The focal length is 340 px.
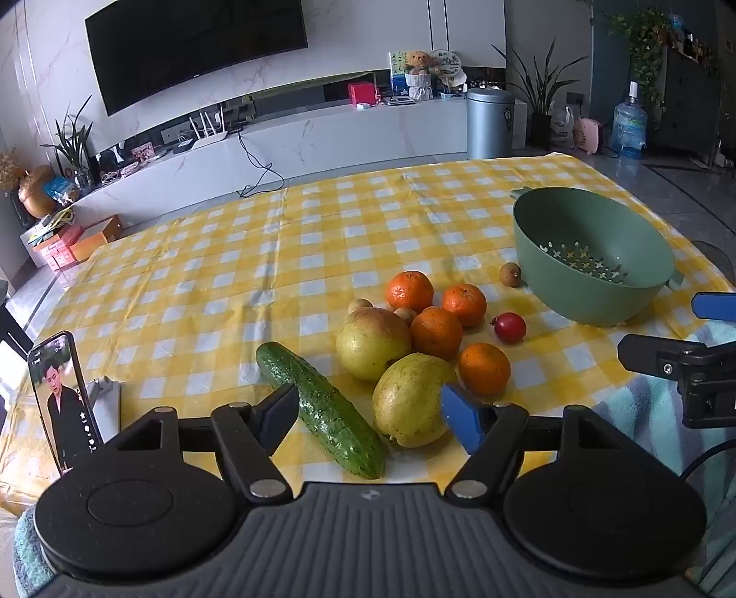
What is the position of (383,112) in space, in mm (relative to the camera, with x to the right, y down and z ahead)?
(72, -1004, 1571)

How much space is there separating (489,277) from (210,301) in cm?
34.3

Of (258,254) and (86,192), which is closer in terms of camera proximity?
(258,254)

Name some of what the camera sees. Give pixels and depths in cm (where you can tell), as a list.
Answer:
- cucumber (322, 410): 24.3 cm
- empty green colander (594, 258): 38.1 cm
- water bottle (628, 127)
- white TV console (295, 147): 161.1 cm
- phone (65, 400)
- yellow checked tablecloth (230, 258): 47.0 cm

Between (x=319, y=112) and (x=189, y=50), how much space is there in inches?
32.74

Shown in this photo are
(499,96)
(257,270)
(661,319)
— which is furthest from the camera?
(499,96)

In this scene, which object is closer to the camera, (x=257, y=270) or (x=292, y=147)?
(x=257, y=270)

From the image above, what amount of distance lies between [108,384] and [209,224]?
35.5 centimetres

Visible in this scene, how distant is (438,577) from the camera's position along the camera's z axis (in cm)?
3.8

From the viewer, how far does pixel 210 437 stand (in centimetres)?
8.5

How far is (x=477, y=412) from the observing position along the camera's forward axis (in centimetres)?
9.8

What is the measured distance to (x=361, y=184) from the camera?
1.964 feet

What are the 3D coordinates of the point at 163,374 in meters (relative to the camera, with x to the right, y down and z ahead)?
(-0.226, 0.074, 0.323)

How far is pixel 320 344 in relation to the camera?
0.34 metres

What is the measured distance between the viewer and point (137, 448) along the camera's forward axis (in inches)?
2.73

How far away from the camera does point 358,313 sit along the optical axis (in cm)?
28.3

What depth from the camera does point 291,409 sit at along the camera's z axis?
12.0 centimetres

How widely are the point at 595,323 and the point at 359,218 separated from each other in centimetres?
35.8
